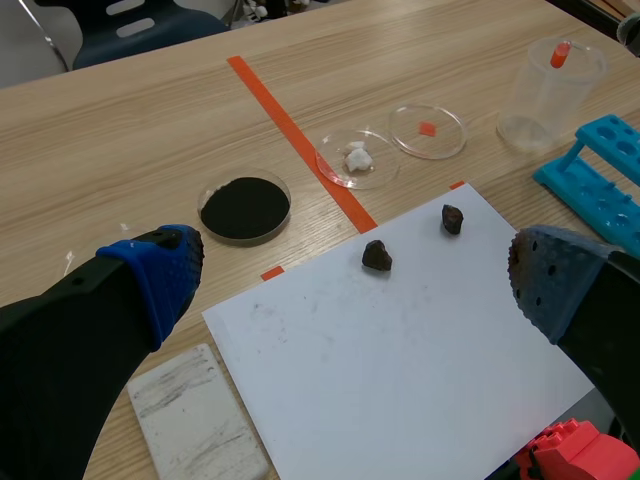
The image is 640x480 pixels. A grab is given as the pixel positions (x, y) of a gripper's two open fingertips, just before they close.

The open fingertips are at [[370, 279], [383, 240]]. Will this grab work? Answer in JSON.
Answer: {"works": true}

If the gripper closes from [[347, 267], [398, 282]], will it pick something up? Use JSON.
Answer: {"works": false, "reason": "slips"}

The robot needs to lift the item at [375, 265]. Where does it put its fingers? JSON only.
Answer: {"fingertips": [[352, 251], [403, 267]]}

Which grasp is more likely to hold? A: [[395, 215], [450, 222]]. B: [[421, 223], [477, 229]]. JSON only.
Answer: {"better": "B", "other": "finger_hits_object"}

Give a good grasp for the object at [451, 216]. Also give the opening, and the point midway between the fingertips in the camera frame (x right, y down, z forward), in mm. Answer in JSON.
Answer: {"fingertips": [[428, 223], [469, 223]], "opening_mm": 40, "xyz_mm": [121, -23, 379]}

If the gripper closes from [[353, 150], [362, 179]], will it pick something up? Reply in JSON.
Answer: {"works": true}

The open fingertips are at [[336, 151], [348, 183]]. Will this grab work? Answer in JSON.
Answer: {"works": false, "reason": "slips"}

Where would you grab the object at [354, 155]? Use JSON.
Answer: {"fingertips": [[338, 163], [377, 166]]}

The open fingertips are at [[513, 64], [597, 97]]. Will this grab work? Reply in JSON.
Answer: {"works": true}

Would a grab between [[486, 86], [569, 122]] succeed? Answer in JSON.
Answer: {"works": false, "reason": "slips"}

